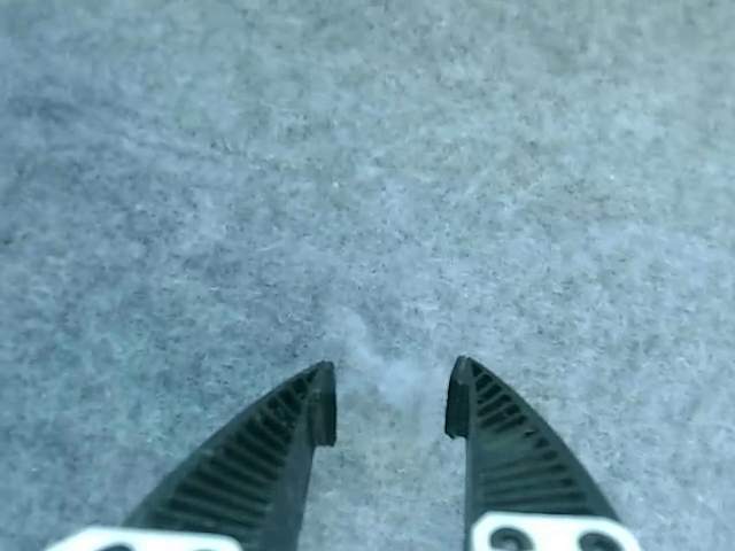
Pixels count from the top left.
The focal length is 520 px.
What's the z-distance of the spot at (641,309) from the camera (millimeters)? 161 millimeters
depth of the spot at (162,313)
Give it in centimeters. 14.9 centimeters
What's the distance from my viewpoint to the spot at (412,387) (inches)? 6.0 inches
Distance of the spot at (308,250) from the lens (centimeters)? 15.7 centimeters
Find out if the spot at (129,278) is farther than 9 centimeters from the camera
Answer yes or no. yes
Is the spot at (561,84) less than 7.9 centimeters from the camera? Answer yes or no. no
